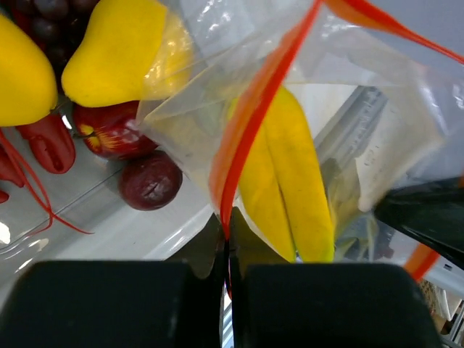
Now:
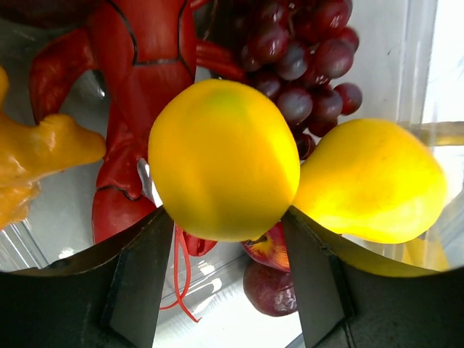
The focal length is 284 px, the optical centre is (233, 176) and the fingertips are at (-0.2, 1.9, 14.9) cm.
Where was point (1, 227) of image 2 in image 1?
out of view
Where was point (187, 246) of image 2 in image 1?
[41, 163]
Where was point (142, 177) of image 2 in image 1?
out of view
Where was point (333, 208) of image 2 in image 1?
[95, 70]
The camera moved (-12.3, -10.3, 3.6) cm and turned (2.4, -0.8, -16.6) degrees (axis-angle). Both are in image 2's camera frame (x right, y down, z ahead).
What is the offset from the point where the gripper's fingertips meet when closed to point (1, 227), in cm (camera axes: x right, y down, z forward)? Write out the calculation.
In image 1: out of view, so can't triangulate
Depth ≈ 14.3 cm
Right of the camera = (x - centre x) * depth / focal length = (1 - 233) * 14.3 / 284 = -11.7 cm
Down from the camera = (y - centre y) * depth / focal length = (227 - 176) * 14.3 / 284 = 2.6 cm
Offset = (right, down, depth) - fingertips = (-11.7, 2.6, 14.3) - (-0.2, 1.9, 14.9) = (-11.5, 0.7, -0.6) cm
Between the fingers? no
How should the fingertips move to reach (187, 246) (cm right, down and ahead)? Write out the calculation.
In image 1: (41, 163)
Lens distortion: small
Corrected for the turn = (41, 163) rotated by (-2.4, 0.8, 16.6) degrees = (57, 122)
Disparity in x = 57 - 187 = -130 px
Pixels from centre = 57 - 233 = -176 px
Depth = (focal length * move right - pixels from centre * move ahead) / disparity = (284 * (-12.3) - (-176) * 3.6) / (-130) = (-3493.2 - (-633.6)) / (-130) = -2859.6 / (-130) = 22.0 cm
Right of the camera = (x - centre x) * depth / focal length = (187 - 233) * 22.0 / 284 = -3.6 cm
Down from the camera = (y - centre y) * depth / focal length = (246 - 176) * 22.0 / 284 = 5.4 cm
Offset = (right, down, depth) - fingertips = (-3.6, 5.4, 22.0) - (-0.2, 1.9, 14.9) = (-3.4, 3.5, 7.1) cm
Between the fingers? no
